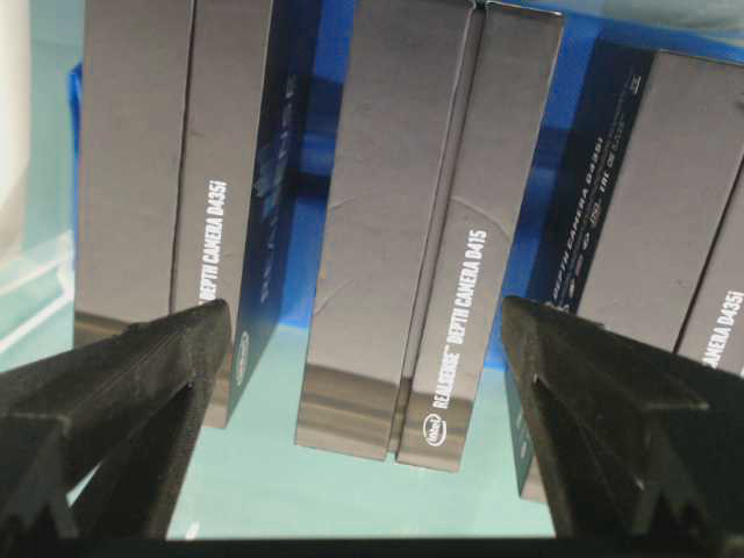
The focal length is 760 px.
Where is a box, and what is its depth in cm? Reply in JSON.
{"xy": [520, 45], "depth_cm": 18.8}
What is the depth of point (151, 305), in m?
0.226
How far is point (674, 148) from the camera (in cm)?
19.6
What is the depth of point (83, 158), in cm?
21.3
